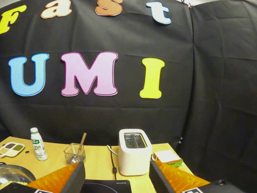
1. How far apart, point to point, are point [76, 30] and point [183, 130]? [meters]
1.222 m
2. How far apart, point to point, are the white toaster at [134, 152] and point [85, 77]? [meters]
0.601 m
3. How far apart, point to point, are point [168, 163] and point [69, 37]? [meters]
1.025 m
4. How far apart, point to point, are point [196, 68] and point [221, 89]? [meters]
0.297 m
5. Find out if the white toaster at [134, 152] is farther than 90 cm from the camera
No
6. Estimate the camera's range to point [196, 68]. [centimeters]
95.5 cm
